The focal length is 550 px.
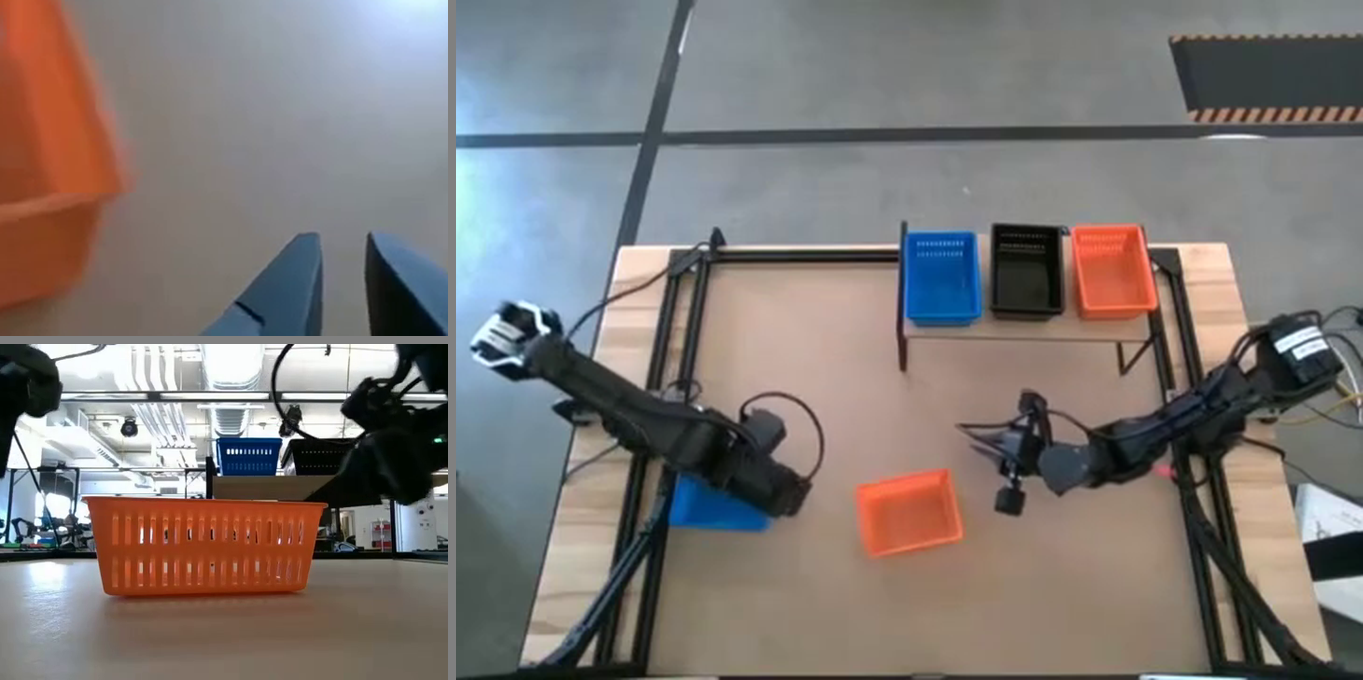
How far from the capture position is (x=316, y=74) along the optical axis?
0.922ft

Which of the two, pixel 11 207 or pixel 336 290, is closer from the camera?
pixel 11 207

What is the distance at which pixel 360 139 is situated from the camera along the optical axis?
0.825 ft

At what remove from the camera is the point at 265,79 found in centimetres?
27.3

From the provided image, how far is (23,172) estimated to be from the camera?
0.21 meters

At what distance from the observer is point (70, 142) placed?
18.1cm

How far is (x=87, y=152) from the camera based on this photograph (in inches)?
6.28

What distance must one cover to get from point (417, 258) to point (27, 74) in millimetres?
196

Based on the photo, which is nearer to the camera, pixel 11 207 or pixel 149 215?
pixel 11 207

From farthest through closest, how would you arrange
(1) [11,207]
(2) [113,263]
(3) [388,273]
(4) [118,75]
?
1. (4) [118,75]
2. (2) [113,263]
3. (1) [11,207]
4. (3) [388,273]

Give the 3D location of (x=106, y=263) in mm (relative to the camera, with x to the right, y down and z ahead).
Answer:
(-38, 32, 192)

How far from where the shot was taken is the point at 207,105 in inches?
10.03

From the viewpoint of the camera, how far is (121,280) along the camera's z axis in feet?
0.62

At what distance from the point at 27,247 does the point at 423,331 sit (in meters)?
0.11

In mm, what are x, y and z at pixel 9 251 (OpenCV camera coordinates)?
(-52, 21, 144)

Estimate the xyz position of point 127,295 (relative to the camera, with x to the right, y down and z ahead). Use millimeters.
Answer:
(-31, 41, 185)

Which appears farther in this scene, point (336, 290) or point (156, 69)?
point (156, 69)

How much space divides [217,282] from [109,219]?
45 millimetres

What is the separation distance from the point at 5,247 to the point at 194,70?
15.0 centimetres

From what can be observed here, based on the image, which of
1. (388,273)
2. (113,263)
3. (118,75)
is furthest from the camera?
(118,75)

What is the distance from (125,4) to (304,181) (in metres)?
0.14

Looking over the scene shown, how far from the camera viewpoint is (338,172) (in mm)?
234

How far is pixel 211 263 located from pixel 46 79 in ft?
0.29
